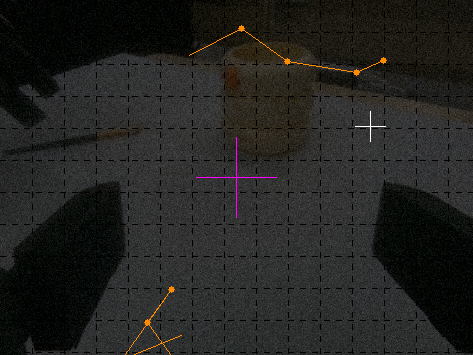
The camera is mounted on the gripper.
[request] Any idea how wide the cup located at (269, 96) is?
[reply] about 9.5 centimeters
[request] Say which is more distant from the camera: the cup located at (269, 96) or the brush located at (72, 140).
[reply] the brush
